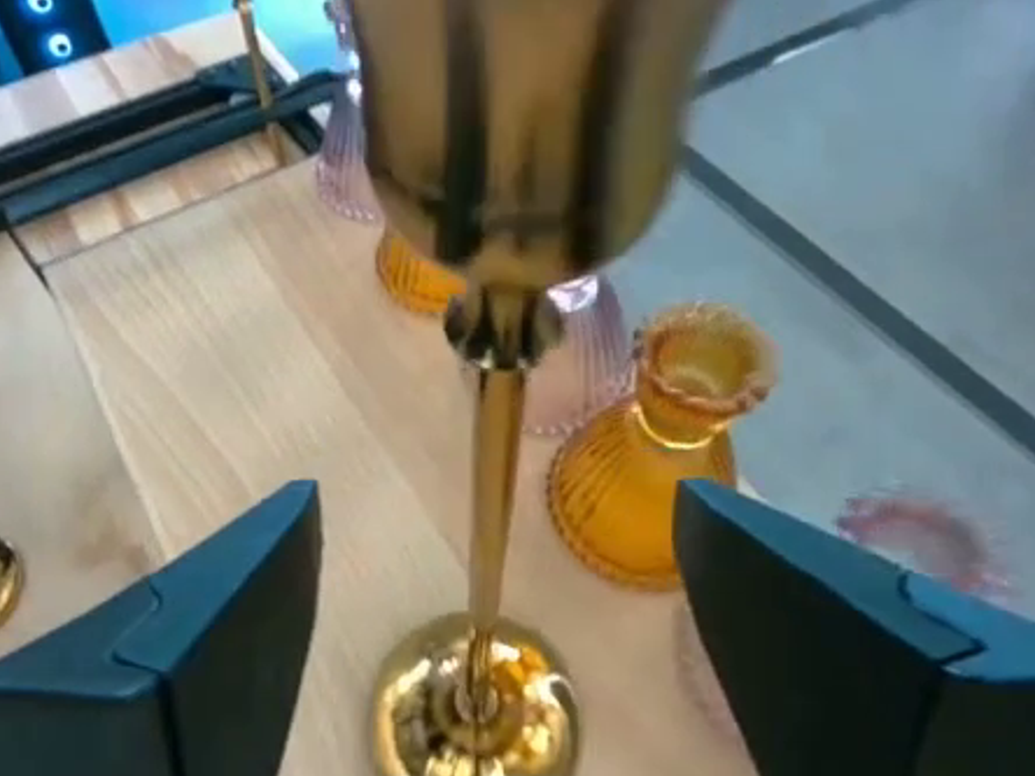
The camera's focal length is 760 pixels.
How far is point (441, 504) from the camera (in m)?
0.28
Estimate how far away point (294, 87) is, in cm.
61.4
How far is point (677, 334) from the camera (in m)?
0.21
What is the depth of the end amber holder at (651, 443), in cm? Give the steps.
Physical size ≈ 4.8 cm
Edge pixels: (608, 408), (735, 482)
Size in pixels = √((735 - 608)² + (482 - 408)²) = 147 px
Depth = focal length × physical size / size in pixels = 760 × 4.8 / 147 = 24.8 cm
